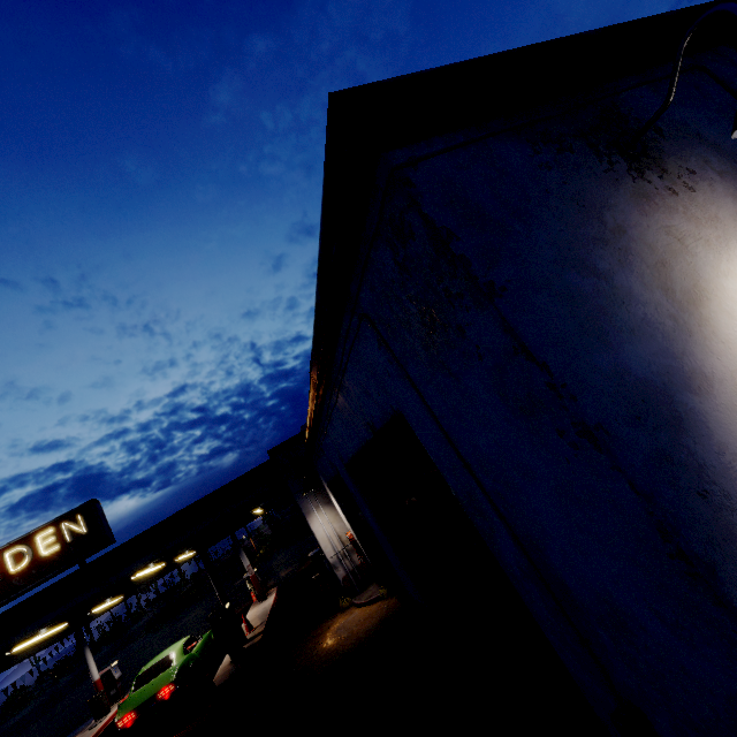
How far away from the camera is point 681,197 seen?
1688 millimetres

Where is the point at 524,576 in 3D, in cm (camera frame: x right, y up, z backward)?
(89, -119, -210)

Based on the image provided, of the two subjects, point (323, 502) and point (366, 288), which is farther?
point (323, 502)

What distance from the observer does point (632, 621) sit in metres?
1.45

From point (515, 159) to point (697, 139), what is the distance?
111cm

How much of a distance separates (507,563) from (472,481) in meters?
0.59

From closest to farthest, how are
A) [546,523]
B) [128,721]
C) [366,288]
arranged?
[546,523] < [366,288] < [128,721]

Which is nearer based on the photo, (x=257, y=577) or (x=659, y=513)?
(x=659, y=513)

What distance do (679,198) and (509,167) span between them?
838 millimetres

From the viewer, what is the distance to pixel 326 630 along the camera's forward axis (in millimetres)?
9852

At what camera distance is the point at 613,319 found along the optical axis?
4.47 feet

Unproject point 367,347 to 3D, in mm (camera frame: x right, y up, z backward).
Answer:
(-4, 148, -2555)

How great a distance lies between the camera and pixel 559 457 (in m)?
1.38

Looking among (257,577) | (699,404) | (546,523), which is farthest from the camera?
(257,577)

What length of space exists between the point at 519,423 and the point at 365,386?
166cm

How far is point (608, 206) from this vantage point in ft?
5.19

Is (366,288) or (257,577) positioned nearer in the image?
(366,288)

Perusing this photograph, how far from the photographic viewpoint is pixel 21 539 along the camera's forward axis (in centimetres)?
1134

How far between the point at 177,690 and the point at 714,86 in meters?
15.8

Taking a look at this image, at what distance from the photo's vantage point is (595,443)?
1192 mm

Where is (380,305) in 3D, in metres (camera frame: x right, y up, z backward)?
(0.07, 0.35, -2.08)

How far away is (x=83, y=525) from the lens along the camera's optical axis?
1173cm

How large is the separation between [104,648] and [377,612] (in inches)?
2821
